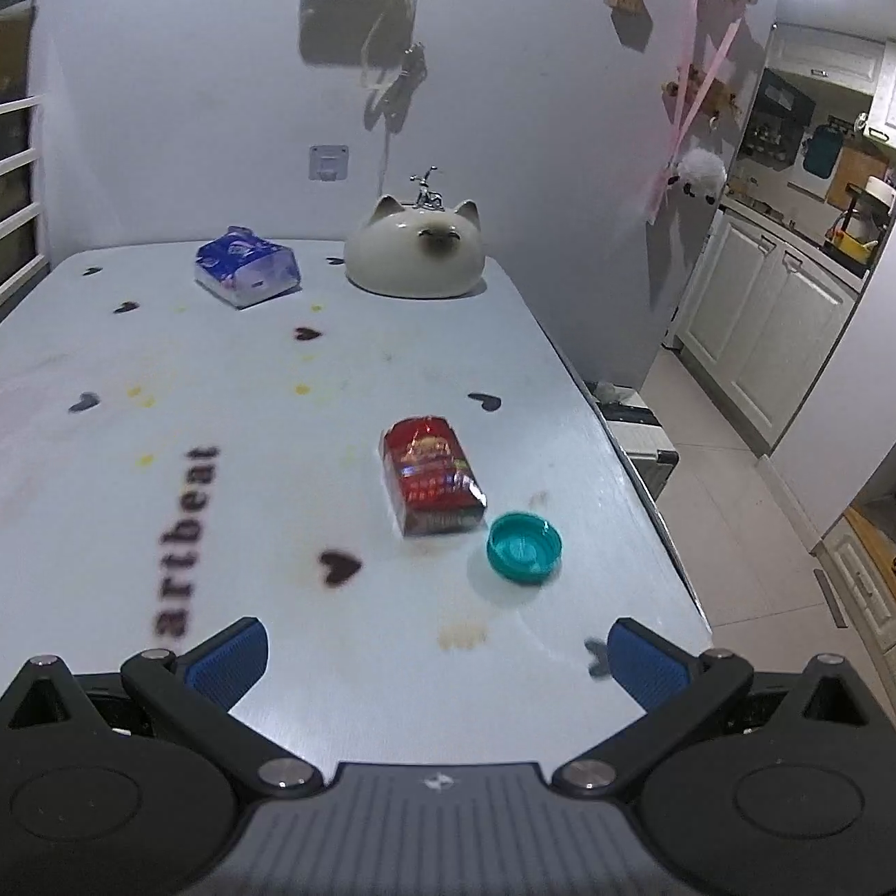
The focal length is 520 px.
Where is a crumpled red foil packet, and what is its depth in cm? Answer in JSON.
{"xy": [433, 476], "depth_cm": 34.5}
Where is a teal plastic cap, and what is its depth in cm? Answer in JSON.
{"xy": [525, 548], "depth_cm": 33.9}
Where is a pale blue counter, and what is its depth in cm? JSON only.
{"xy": [94, 483], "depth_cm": 31.9}
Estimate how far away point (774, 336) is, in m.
1.714
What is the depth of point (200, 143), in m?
0.549
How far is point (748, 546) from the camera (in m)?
1.515
